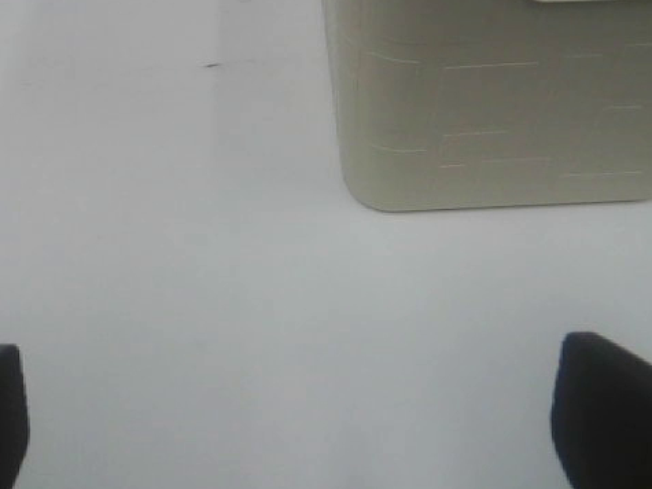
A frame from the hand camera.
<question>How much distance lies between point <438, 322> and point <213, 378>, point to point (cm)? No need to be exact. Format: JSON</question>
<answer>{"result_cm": 13}</answer>
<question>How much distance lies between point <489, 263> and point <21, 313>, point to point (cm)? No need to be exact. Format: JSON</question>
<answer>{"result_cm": 29}</answer>
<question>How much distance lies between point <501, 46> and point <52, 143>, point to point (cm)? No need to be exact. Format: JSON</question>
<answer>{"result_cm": 33}</answer>
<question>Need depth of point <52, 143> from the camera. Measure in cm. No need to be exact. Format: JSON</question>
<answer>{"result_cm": 49}</answer>
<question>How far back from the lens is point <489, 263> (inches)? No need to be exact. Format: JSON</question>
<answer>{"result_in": 17}</answer>
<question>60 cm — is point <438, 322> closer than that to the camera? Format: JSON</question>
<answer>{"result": true}</answer>
